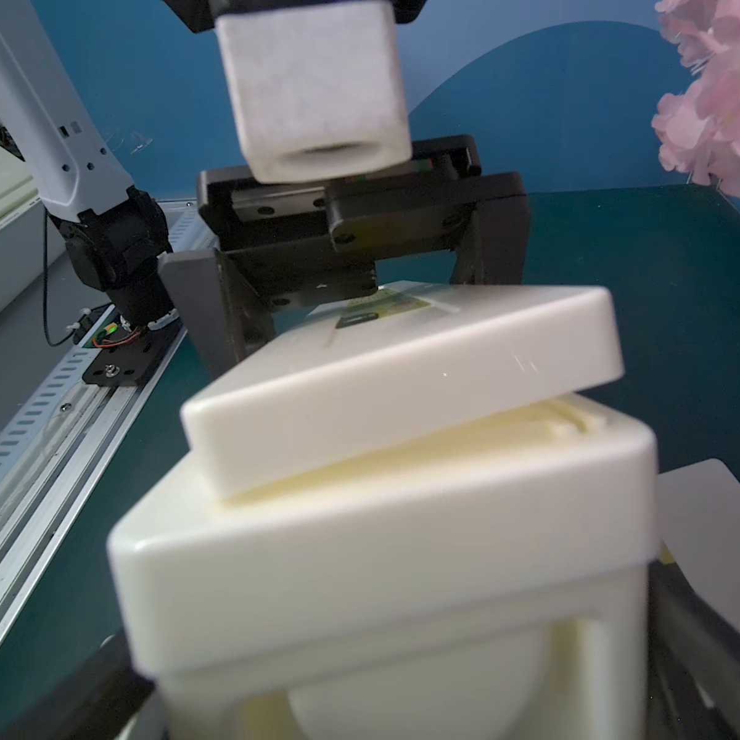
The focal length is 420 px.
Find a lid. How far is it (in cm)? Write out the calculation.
Position in the image: (401, 363)
Edge pixels: (184, 428), (611, 299)
Size in the image = sqrt((611 - 184)**2 + (428 - 299)**2) = 446 px
Actual size ~ 6.2 cm
Depth = focal length * actual size / size in the image = 420 * 6.2 / 446 = 5.8 cm
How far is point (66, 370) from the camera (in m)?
0.480
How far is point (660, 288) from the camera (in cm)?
49.9
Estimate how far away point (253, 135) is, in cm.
7.5
